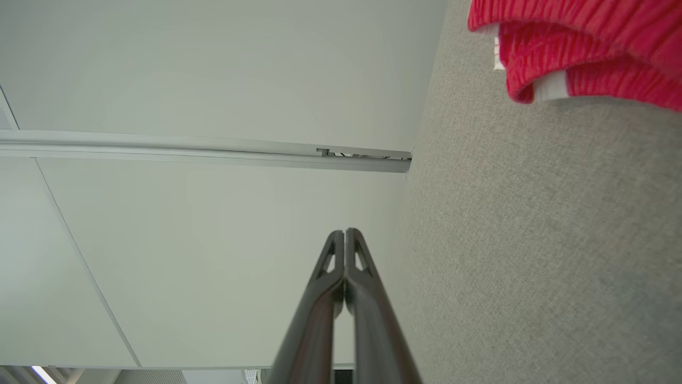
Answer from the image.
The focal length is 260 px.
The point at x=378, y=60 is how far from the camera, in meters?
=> I'd estimate 0.532 meters.
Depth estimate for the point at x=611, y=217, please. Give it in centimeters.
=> 11.4 centimeters, roughly.
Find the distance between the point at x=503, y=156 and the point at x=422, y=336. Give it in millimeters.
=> Looks like 208 millimeters.
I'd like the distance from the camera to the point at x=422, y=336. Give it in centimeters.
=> Depth: 28.9 centimeters.
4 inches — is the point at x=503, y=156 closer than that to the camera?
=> nope
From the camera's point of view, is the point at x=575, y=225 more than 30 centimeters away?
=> nope
